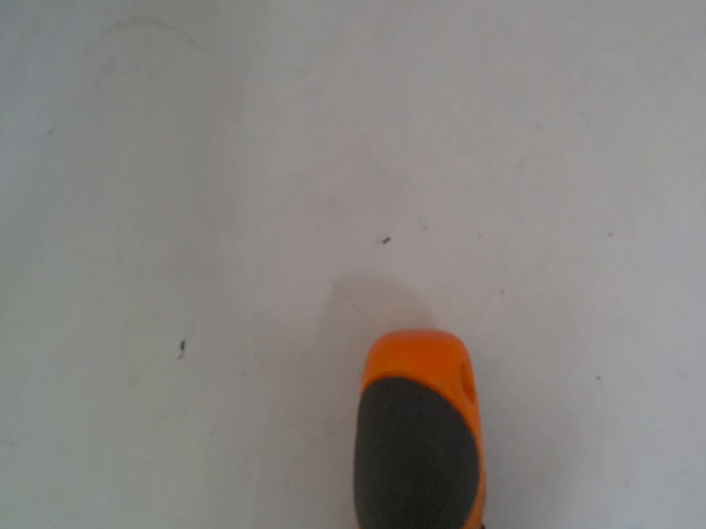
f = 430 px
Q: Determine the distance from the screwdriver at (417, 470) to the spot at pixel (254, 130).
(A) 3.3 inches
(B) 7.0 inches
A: A
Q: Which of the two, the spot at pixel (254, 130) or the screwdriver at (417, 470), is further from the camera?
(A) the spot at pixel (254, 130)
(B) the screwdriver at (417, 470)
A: A
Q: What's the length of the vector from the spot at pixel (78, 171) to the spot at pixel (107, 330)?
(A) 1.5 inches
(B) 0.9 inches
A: A
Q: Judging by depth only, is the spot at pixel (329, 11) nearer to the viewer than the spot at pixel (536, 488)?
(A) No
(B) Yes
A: A
